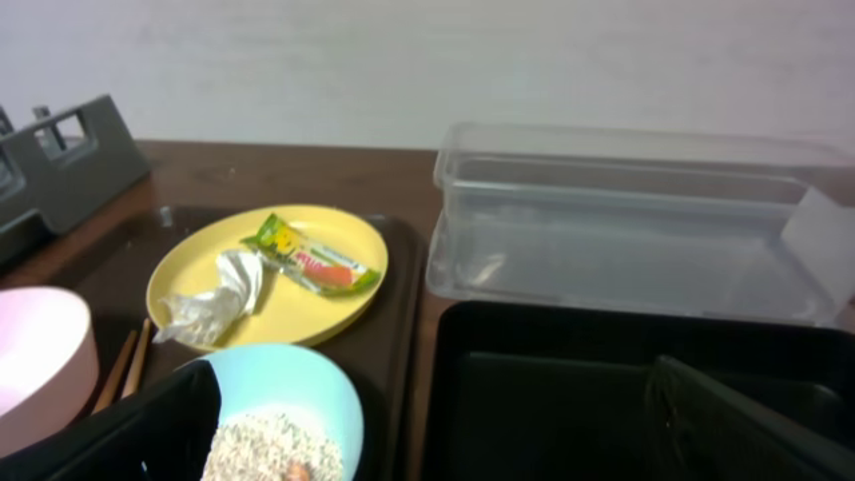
Should the end effector go left or right so it's aligned with the black tray seen at 536,416?
Answer: right
Still short of the snack wrapper seen at 330,274 after the jaws advance 40 centimetres straight ahead?
Answer: nope
The snack wrapper seen at 330,274 is on the left or the right of the end effector?
Answer: left
